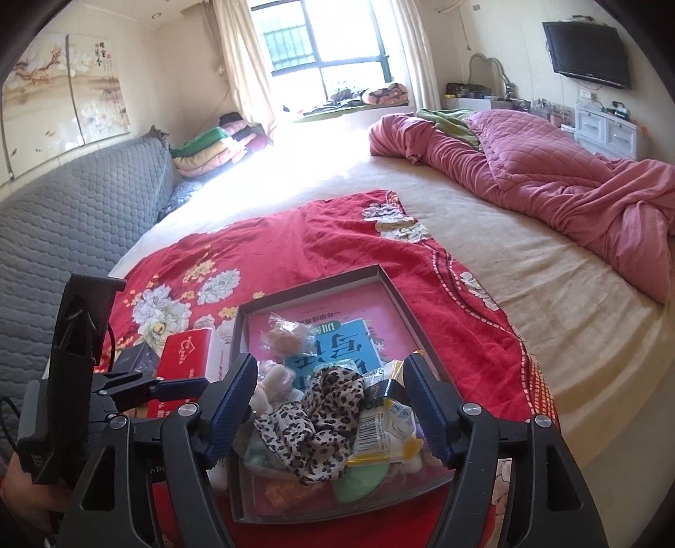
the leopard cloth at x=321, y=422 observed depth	18.7 cm.
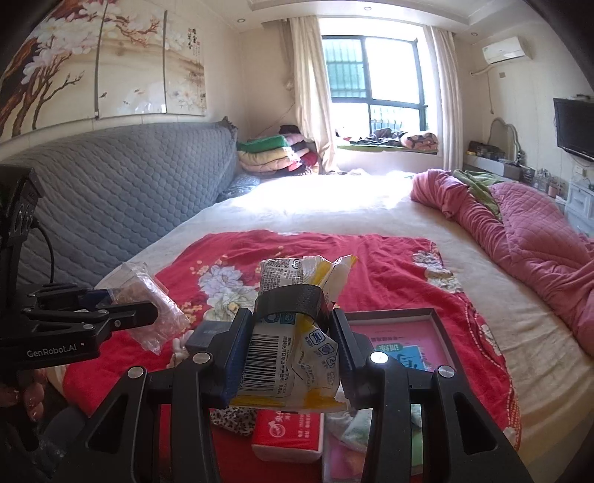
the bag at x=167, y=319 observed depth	16.1 cm.
